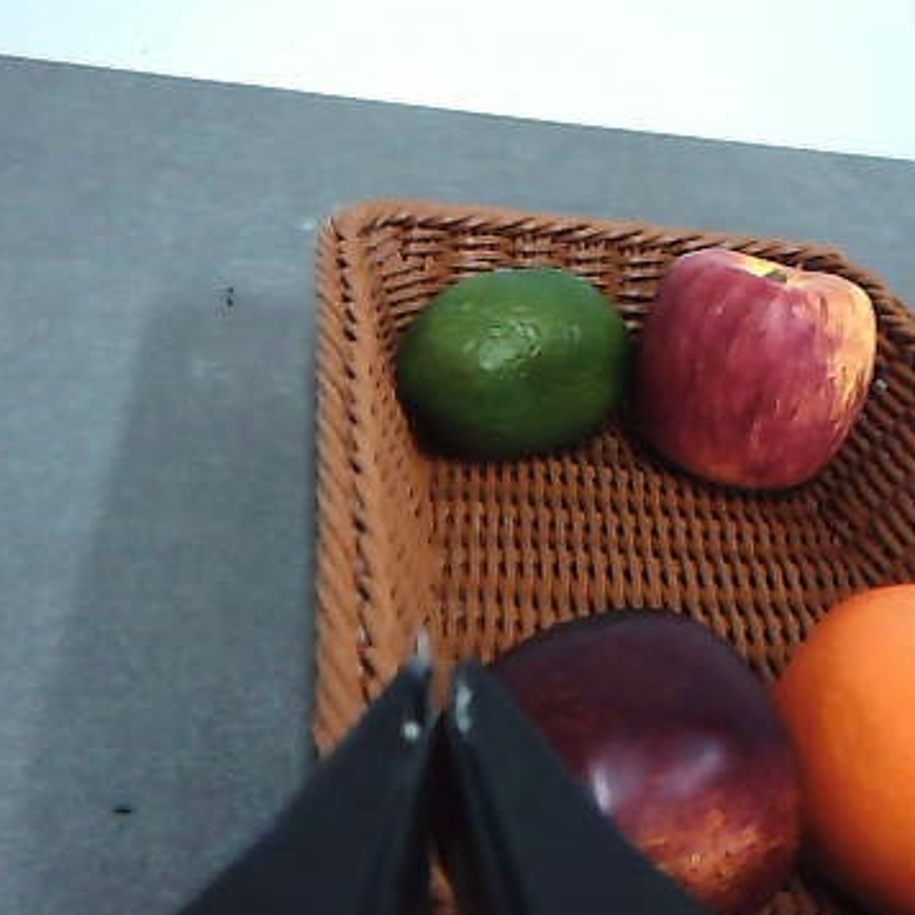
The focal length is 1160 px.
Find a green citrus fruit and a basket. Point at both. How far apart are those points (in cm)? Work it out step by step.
Green citrus fruit: at (511, 367), depth ≈ 33.7 cm
Basket: at (465, 549), depth ≈ 32.8 cm
Difference in the image plane ≈ 5.4 cm
Depth difference = 33.7 - 32.8 = 0.9 cm
Distance = √(difference in the image plane² + depth difference²) = √(5.4² + 0.9²) = 5.5 cm
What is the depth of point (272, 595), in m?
0.32
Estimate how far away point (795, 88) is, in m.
0.73
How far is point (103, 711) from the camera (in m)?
0.28
